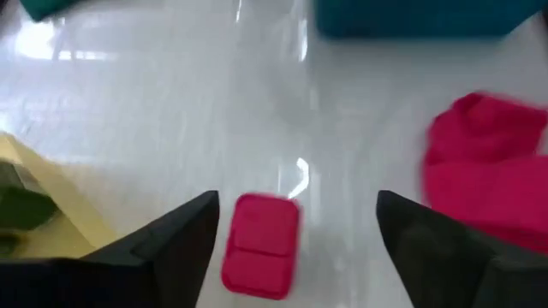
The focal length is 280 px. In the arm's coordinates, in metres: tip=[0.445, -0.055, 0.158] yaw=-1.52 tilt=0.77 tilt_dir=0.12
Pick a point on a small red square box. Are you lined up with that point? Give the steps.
Small red square box: pixel (261, 244)
Going straight down, the gripper lands at: (299, 236)
Gap right in the picture ~ -0.026 m
Gap up in the picture ~ -0.005 m
Picture right, in the arm's axes = (cos(yaw), sin(yaw)) = (cos(-1.52), sin(-1.52)) = (0.051, -0.999)
Picture up, in the arm's axes = (-sin(yaw), cos(yaw)) = (0.999, 0.051)
Move = gap right * picture right + gap up * picture up = -0.026 * (0.051, -0.999) + (-0.005) * (0.999, 0.051) = (-0.006, 0.026) m
Goal = tip + move = (0.445, -0.055) + (-0.006, 0.026) = (0.439, -0.029) m
Distance to move = sqrt((-0.006)**2 + 0.026**2) = 0.027 m
Lined up (within 0.02 m)? 0.027 >= 0.02, so no
